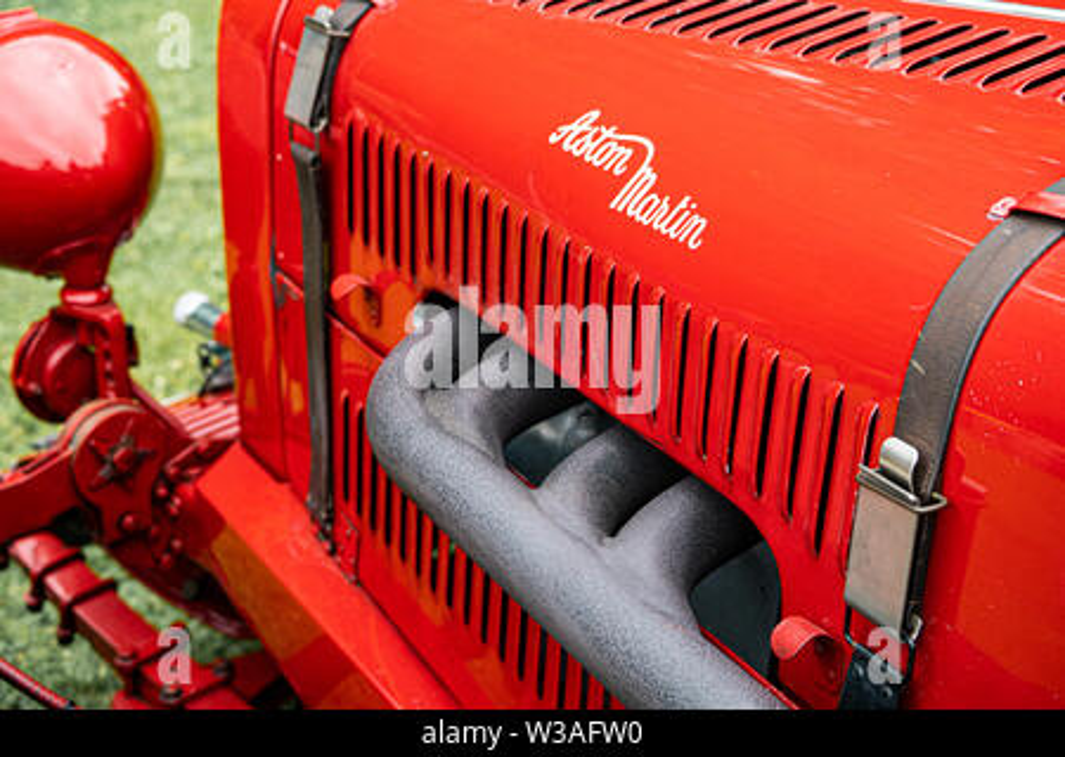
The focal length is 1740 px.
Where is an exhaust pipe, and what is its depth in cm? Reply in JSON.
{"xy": [571, 523], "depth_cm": 132.2}
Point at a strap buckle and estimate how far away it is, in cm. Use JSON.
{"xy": [888, 542], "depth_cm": 113.7}
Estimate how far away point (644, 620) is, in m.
1.23
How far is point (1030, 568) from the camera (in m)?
1.08
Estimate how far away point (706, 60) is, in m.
1.35
